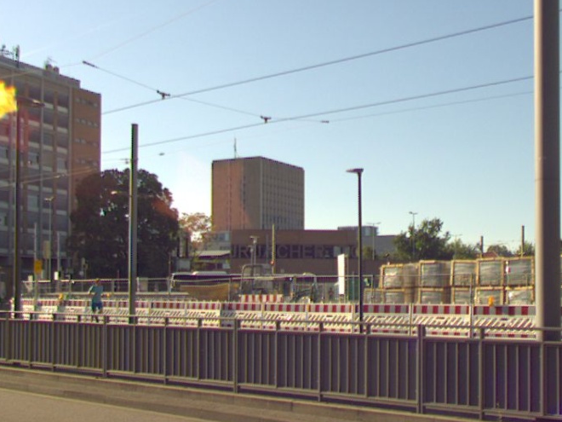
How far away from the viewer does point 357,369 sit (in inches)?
377

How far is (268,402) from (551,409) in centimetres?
357

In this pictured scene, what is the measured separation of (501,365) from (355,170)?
48.0ft

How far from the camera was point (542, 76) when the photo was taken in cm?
845

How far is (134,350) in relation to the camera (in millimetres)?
12296

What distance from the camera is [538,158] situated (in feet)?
27.5

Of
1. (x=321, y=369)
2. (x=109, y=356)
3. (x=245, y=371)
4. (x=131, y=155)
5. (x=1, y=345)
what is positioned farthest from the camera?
(x=131, y=155)

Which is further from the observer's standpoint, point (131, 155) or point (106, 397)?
point (131, 155)

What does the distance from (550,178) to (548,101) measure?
0.74 m

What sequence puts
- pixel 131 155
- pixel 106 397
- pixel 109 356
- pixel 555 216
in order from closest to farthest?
pixel 555 216, pixel 106 397, pixel 109 356, pixel 131 155

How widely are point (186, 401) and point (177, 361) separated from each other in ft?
2.67

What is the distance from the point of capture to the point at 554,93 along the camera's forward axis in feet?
27.4

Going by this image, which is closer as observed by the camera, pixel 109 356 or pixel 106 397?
pixel 106 397

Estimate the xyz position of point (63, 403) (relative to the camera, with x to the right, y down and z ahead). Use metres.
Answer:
(-3.05, 2.63, 11.79)

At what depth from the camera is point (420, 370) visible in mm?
9021

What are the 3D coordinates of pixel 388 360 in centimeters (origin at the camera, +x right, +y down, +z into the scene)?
(120, 161, 931)

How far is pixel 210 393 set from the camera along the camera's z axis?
36.4ft

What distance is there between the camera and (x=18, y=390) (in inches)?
521

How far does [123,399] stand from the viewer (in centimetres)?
1159

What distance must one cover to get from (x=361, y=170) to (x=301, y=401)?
1343 cm

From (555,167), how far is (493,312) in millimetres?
16154

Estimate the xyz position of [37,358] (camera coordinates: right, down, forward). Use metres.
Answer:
(-4.03, 2.38, 14.02)
